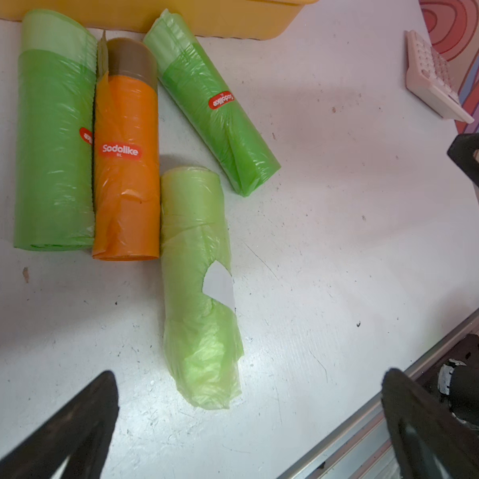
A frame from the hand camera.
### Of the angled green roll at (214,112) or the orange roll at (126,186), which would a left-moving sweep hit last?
the orange roll

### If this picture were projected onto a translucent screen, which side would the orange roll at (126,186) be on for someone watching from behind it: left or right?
right

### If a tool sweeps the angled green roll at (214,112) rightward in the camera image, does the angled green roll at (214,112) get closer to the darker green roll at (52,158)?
no

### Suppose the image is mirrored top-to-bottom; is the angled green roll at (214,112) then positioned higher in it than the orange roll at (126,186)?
no

